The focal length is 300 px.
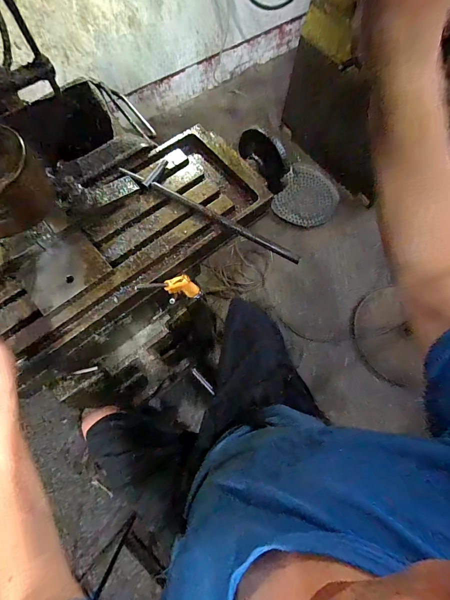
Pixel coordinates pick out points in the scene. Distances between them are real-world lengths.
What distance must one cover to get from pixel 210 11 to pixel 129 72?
0.493 meters

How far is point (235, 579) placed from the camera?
0.216m

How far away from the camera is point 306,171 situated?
1.685 m

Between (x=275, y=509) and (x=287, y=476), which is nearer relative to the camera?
(x=275, y=509)

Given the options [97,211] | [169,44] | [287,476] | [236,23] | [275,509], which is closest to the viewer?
[275,509]

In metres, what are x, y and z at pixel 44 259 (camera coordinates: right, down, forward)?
(-0.301, -0.067, 0.507)

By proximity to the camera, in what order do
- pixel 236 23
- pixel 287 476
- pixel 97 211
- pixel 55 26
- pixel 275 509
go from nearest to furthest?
pixel 275 509
pixel 287 476
pixel 97 211
pixel 55 26
pixel 236 23

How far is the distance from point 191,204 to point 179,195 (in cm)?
2.9

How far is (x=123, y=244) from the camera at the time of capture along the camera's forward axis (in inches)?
21.51

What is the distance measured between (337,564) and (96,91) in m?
0.812

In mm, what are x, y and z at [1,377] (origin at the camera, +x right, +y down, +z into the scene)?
(-271, 94, 368)

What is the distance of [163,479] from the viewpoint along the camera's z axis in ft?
1.946

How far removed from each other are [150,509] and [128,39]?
1.831 meters

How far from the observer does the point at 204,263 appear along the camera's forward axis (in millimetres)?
1441

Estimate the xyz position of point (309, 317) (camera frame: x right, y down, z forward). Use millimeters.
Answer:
(448, 94, 1603)

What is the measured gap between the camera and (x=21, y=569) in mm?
301

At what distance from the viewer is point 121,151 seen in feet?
1.933

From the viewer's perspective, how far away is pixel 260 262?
1519 mm

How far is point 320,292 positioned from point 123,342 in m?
1.175

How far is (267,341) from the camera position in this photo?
655 millimetres

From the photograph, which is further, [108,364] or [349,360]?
[349,360]

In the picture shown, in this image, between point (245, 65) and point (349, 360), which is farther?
point (245, 65)
